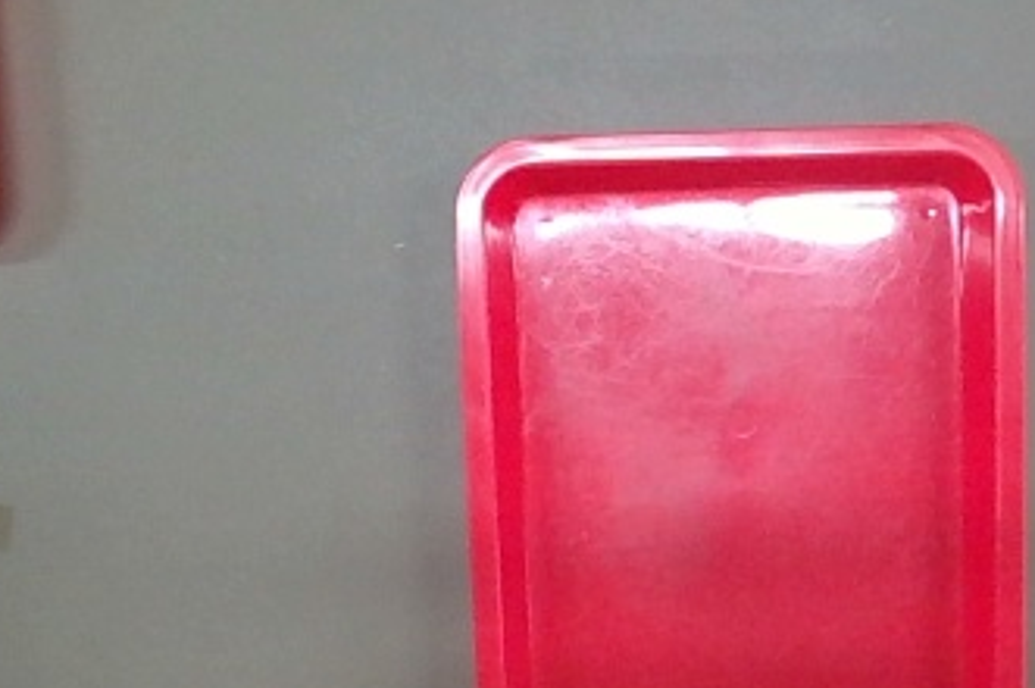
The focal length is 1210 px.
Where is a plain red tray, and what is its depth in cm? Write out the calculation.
Pixel: (739, 342)
Edges: (471, 482), (1022, 470)
Apparent span = sqrt((1022 - 471)^2 + (482 - 470)^2) = 551 px
Real span ≈ 26.0 cm
Depth = focal length * real span / apparent span = 1210 * 26.0 / 551 = 57.1 cm
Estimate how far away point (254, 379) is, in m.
0.602
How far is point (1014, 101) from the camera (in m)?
0.581
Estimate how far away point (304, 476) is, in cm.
60.7
